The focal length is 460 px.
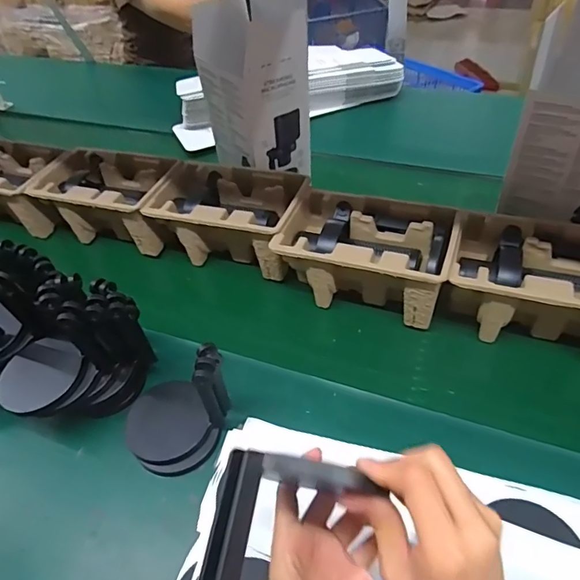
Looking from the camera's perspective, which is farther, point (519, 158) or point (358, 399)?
point (519, 158)

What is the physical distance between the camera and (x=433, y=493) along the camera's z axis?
0.779 feet

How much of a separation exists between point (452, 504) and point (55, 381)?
44.9 cm

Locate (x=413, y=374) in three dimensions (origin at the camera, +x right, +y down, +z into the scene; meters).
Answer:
(0.155, 0.106, 0.577)

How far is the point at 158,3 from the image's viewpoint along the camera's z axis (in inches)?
47.89

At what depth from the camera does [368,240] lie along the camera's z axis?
0.640 m

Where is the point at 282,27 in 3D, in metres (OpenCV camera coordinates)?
(-0.010, -0.376, 0.659)

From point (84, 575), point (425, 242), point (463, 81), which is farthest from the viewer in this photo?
point (463, 81)

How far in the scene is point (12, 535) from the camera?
0.480 meters

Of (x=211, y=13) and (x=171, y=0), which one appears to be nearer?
(x=211, y=13)

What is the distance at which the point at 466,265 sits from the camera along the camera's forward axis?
573 mm

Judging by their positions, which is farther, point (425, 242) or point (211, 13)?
point (211, 13)

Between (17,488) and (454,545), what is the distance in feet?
1.589

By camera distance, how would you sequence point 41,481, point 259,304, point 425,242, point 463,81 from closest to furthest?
point 41,481 < point 425,242 < point 259,304 < point 463,81

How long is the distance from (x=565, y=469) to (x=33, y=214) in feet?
2.774

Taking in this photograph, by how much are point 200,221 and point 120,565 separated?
424 mm

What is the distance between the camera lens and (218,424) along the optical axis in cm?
52.6

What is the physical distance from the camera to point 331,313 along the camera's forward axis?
2.161 ft

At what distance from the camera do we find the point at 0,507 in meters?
0.496

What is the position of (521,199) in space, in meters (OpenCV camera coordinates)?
(0.345, -0.135, 0.686)

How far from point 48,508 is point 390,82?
1.037 metres

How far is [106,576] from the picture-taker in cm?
46.4

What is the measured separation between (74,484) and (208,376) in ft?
0.697
